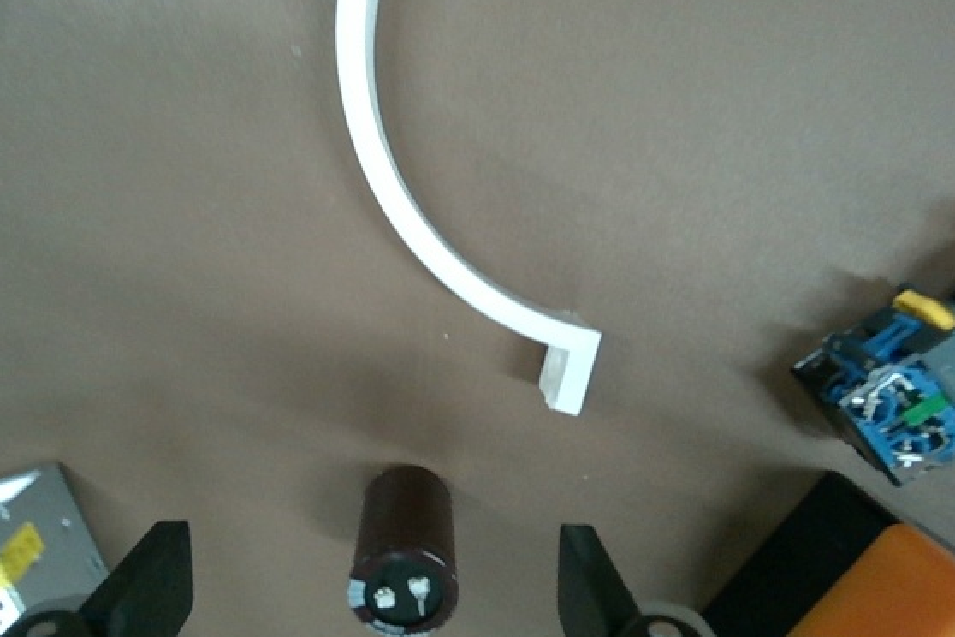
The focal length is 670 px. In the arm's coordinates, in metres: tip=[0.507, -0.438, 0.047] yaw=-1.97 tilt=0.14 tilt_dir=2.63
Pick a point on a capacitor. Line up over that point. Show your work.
Capacitor: at (408, 557)
Going straight down, the gripper lands at: (381, 512)
Offset right in the picture ≈ 0.007 m
Offset up in the picture ≈ -0.005 m
Picture right, in the arm's axes = (cos(yaw), sin(yaw)) = (cos(-1.97), sin(-1.97)) = (-0.389, -0.921)
Picture up, in the arm's axes = (-sin(yaw), cos(yaw)) = (0.921, -0.389)
Move = offset right × picture right + offset up × picture up = 0.007 × (-0.389, -0.921) + (-0.005) × (0.921, -0.389) = (-0.007, -0.005) m
Goal = tip + move = (0.507, -0.438) + (-0.007, -0.005) = (0.500, -0.443) m
Length of the move = √((-0.007)² + (-0.005)²) = 0.009 m
Lined up before moving (within 0.02 m)? 0.009 < 0.02, so yes
